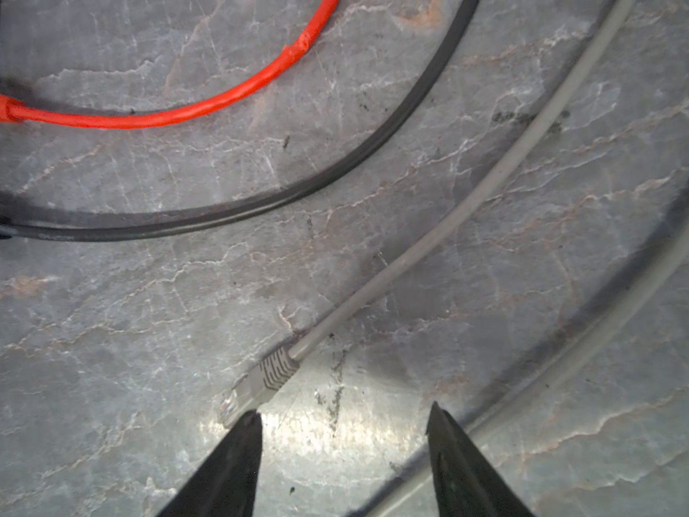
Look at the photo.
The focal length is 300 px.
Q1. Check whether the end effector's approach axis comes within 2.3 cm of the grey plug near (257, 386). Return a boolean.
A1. False

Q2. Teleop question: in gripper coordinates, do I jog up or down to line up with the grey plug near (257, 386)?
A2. down

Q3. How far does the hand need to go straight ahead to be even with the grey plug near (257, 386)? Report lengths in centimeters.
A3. 4.1

